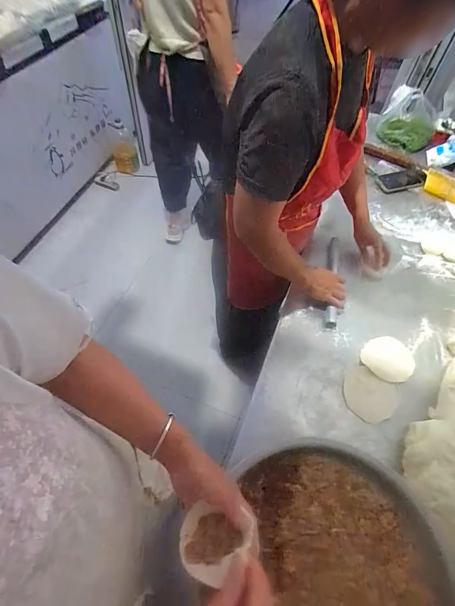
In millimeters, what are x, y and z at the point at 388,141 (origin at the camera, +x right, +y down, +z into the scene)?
(602, -604, 1187)

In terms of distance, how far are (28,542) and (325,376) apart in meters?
0.627

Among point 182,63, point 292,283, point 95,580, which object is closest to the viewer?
point 95,580

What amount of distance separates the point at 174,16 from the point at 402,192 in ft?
3.430

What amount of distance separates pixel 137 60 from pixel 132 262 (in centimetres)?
109.6

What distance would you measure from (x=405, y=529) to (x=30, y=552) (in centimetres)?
55.0

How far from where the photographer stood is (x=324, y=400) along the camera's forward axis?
0.704 meters

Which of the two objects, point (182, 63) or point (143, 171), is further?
point (143, 171)

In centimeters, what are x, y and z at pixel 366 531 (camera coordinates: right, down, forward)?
(22.2, 36.5, 50.9)

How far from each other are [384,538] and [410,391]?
1.058 ft

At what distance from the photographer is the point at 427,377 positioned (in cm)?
74.5

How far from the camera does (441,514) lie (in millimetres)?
558

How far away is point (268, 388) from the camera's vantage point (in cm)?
71.8

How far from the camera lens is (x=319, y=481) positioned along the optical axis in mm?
541

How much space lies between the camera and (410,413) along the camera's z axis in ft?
2.276

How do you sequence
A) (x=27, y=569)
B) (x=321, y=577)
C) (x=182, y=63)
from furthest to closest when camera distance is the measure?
(x=182, y=63) → (x=321, y=577) → (x=27, y=569)

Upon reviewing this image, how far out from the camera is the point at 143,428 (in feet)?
1.385

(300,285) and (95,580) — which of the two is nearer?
(95,580)

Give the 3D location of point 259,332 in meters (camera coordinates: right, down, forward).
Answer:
(0.137, 0.128, 1.382)

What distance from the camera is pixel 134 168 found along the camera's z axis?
2288 millimetres

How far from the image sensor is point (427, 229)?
39.56 inches

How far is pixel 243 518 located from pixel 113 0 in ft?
7.335
